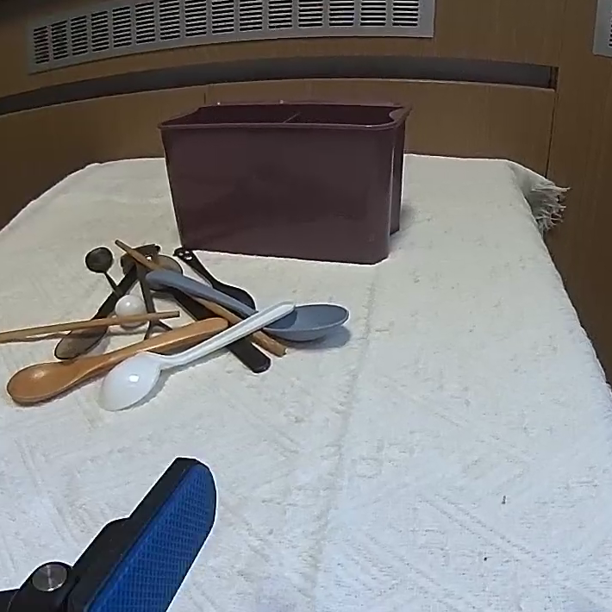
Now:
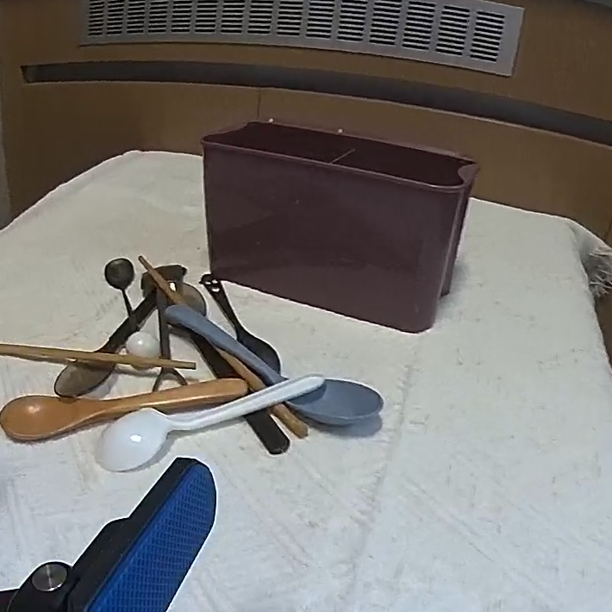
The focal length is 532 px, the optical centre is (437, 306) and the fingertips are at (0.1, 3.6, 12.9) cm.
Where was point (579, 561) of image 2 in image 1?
[547, 421]
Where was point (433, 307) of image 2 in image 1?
[386, 241]
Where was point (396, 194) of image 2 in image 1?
[337, 142]
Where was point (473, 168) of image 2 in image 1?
[403, 111]
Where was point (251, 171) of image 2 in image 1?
[208, 152]
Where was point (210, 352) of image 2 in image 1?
[190, 302]
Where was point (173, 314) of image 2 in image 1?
[153, 277]
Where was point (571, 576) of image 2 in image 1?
[540, 433]
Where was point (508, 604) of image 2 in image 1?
[484, 462]
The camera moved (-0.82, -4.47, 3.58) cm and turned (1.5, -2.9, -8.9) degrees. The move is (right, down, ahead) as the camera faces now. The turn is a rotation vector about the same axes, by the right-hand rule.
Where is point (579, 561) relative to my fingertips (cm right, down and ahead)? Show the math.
In image 1: (547, 421)
Lens distortion: too large to triangulate
Depth ≈ 22.1 cm
Right of the camera ≈ 6.6 cm
Down from the camera ≈ 11.9 cm
Offset = (right, down, depth) - fingertips = (6.6, 11.9, 22.1) - (0.1, 3.6, 12.9) = (6.5, 8.3, 9.2) cm
Would the fingertips close on that exact spot? no
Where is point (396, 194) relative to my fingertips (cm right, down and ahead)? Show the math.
In image 1: (337, 142)
Lens distortion: too large to triangulate
Depth ≈ 31.1 cm
Right of the camera ≈ -2.5 cm
Down from the camera ≈ -6.7 cm
Offset = (right, down, depth) - fingertips = (-2.5, -6.7, 31.1) - (0.1, 3.6, 12.9) = (-2.6, -10.3, 18.2) cm
Would the fingertips close on that exact spot? no
